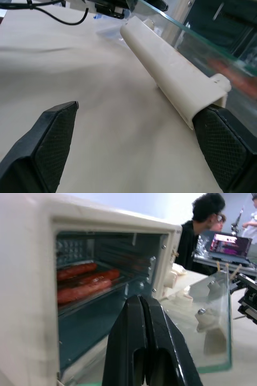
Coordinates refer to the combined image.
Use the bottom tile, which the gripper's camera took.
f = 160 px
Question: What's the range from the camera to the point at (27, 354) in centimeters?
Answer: Seen from the camera, the point at (27, 354) lies at a depth of 13.7 centimetres.

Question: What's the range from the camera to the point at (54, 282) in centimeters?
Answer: Seen from the camera, the point at (54, 282) lies at a depth of 11.8 centimetres.

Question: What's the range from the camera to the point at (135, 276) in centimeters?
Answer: Seen from the camera, the point at (135, 276) lies at a depth of 40.4 centimetres.

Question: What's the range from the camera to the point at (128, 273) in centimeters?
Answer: Seen from the camera, the point at (128, 273) lies at a depth of 41.3 centimetres.

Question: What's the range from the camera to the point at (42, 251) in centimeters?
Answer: Seen from the camera, the point at (42, 251) lies at a depth of 10.5 centimetres.

